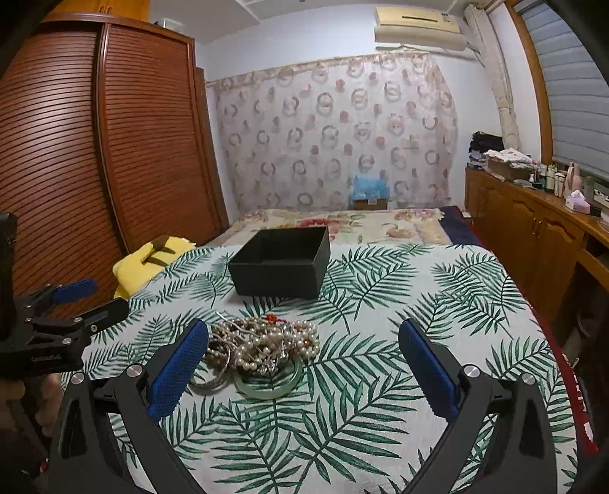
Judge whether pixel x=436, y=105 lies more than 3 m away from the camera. No.
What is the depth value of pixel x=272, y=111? 1.907 m.
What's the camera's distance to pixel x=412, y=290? 0.296 m or so.
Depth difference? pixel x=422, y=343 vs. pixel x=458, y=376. Looks like 0.024 m.
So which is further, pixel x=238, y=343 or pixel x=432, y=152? It's pixel x=432, y=152.
